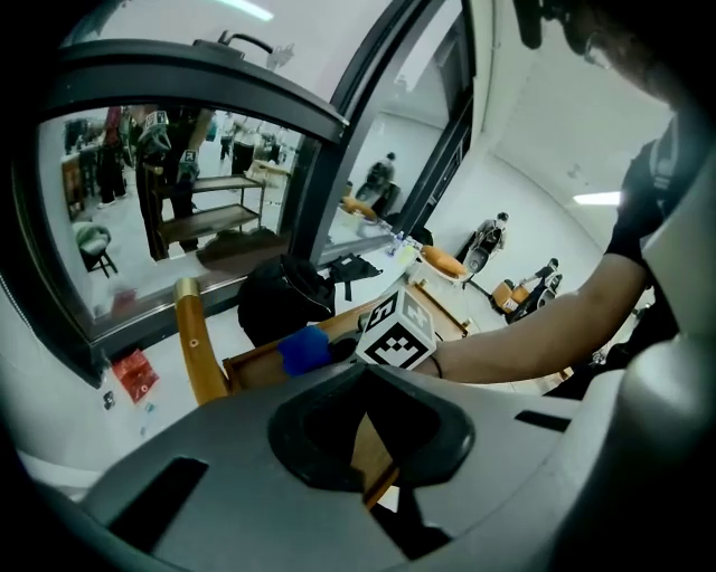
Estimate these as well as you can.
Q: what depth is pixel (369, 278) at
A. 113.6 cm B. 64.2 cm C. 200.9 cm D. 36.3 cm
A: A
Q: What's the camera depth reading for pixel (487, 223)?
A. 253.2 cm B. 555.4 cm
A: A
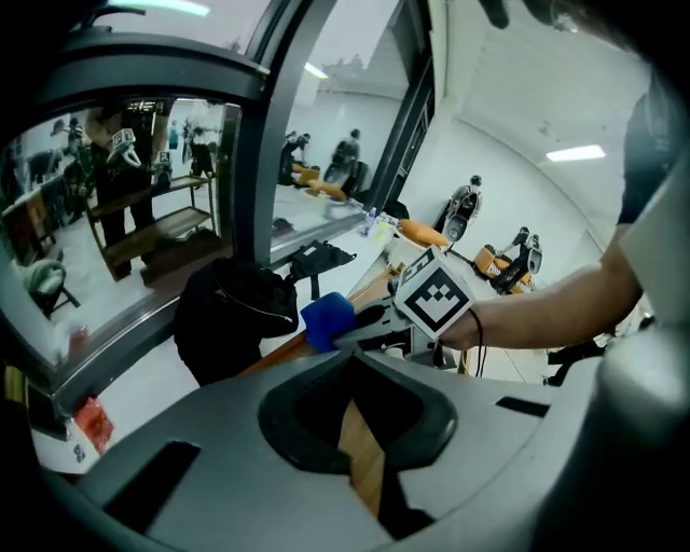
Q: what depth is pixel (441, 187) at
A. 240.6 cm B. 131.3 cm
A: A
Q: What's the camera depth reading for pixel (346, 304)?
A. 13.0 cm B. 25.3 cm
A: B
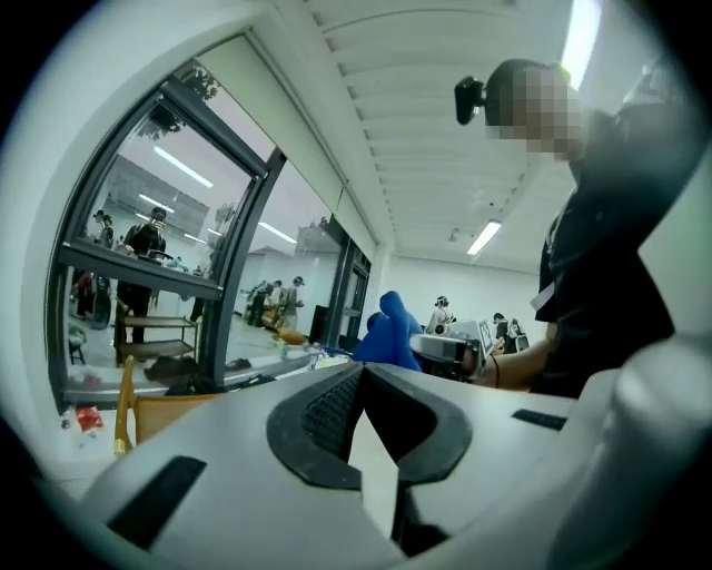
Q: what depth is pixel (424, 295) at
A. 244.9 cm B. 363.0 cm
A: B
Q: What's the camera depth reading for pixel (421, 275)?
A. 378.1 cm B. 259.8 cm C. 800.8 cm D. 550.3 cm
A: A
